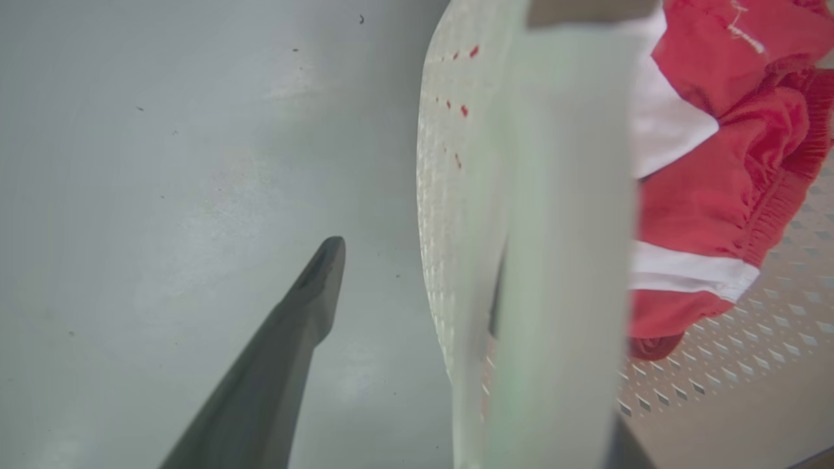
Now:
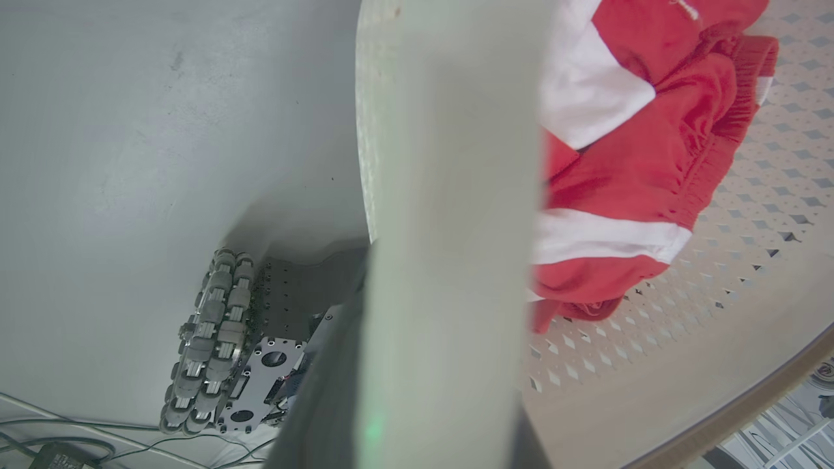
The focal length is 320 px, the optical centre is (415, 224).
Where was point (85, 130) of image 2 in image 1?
[148, 444]
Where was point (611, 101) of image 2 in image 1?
moved
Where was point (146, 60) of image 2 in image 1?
[203, 380]
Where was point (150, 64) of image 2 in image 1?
[209, 383]
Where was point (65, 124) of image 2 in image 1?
[127, 439]
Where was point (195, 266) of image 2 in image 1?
out of view
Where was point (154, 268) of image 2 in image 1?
out of view
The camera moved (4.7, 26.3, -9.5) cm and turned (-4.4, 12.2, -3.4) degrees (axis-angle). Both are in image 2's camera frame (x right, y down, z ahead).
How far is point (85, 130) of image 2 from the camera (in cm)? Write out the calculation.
Match in image 1: (148, 444)
Lens distortion: too large to triangulate
Depth by eye ≈ 32.1 cm
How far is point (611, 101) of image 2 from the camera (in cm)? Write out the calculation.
Match in image 1: it moved, so can't triangulate
Depth by eye ≈ 15.7 cm
